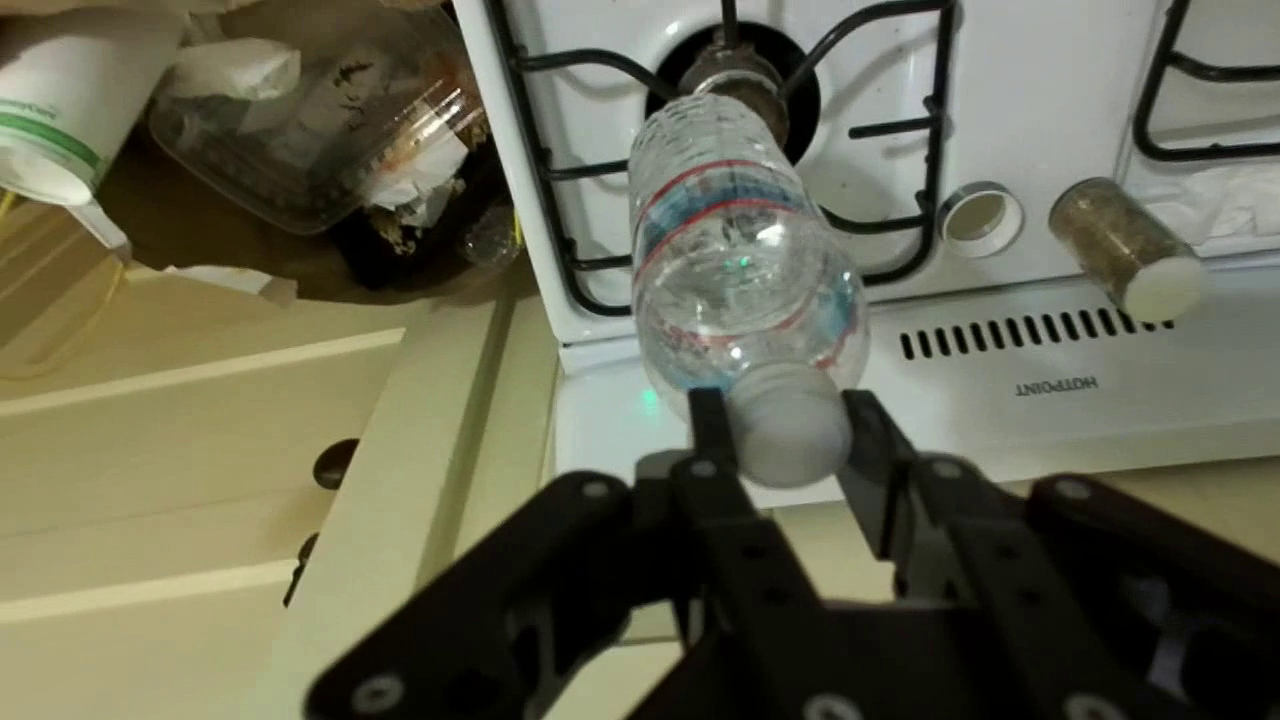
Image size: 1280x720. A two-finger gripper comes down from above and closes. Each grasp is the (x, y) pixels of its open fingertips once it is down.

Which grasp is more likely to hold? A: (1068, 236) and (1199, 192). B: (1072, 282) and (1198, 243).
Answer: B

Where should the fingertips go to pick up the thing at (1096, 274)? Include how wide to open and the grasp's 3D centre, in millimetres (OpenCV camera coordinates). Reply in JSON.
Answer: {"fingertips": [[1081, 301], [1193, 216]], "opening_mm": 65, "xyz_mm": [263, -54, 394]}

